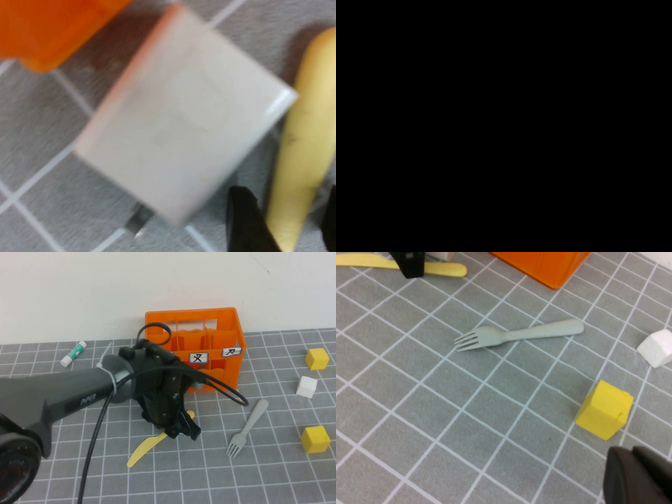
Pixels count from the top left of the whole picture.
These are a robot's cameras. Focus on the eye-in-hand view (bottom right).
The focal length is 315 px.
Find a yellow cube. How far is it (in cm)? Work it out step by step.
Pixel: (604, 410)
Opposite edges: (593, 434), (617, 388)
Apparent size = √((617 − 593)² + (434 − 388)²) = 52 px
Real size ≈ 5.0 cm
Depth = focal length × real size ÷ apparent size = 315 × 5.0 ÷ 52 = 30.3 cm
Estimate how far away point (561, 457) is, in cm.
28.9
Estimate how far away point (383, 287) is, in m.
0.36
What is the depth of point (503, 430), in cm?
29.2
